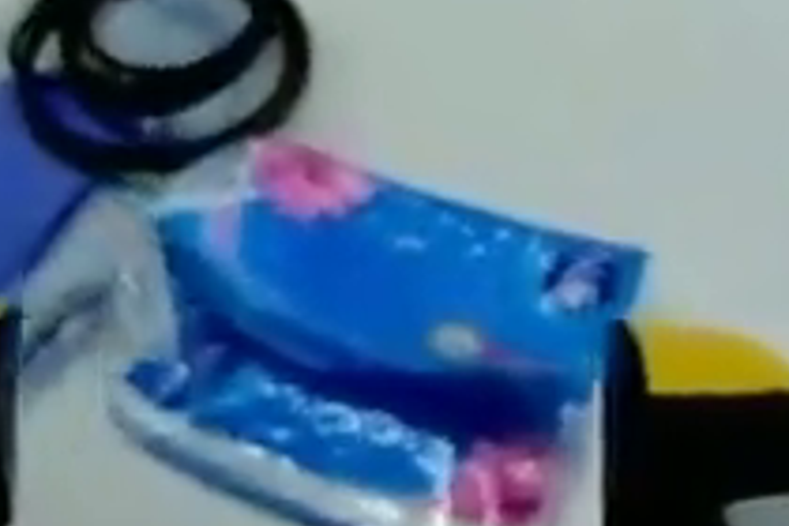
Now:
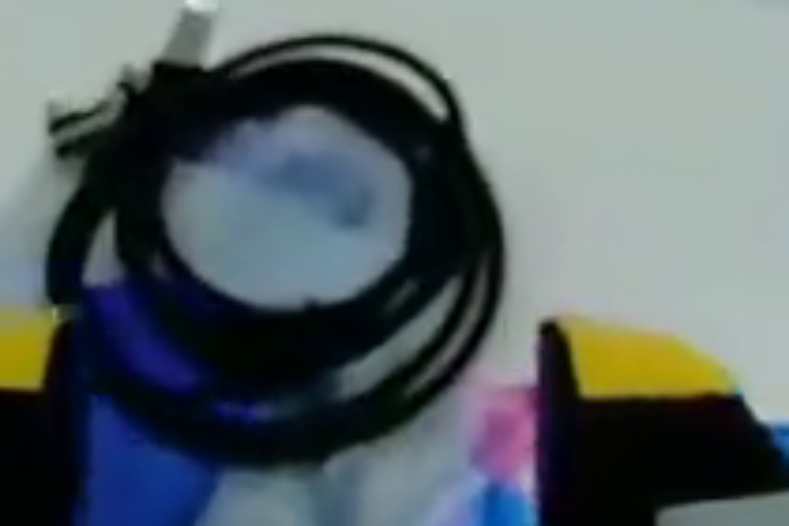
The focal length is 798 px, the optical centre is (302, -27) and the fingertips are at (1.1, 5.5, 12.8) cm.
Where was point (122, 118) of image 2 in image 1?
out of view
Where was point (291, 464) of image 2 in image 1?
[140, 173]
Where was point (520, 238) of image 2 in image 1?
[324, 65]
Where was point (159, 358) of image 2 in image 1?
[76, 115]
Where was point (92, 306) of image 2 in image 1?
[35, 74]
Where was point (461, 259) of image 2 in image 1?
[265, 47]
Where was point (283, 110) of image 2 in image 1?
out of view
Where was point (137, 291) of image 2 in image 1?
[69, 73]
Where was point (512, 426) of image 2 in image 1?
[286, 170]
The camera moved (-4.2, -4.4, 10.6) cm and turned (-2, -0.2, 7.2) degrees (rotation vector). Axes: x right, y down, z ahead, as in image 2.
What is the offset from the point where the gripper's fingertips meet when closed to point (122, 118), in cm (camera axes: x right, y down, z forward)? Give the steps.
Same point in image 1: out of view, so can't triangulate
Depth: about 20.8 cm
Right of the camera: about -4.8 cm
Down from the camera: about 3.9 cm
From the fingertips = (right, down, depth) - fingertips = (-4.8, 3.9, 20.8) - (1.1, 5.5, 12.8) = (-5.9, -1.6, 8.0) cm
Between the fingers? no
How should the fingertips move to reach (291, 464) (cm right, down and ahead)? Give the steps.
Same point in image 1: (140, 173)
Lens distortion: too large to triangulate
Depth: about 15.5 cm
Right of the camera: about -0.3 cm
Down from the camera: about 11.1 cm
From the fingertips = (right, down, depth) - fingertips = (-0.3, 11.1, 15.5) - (1.1, 5.5, 12.8) = (-1.4, 5.6, 2.7) cm
Between the fingers? no
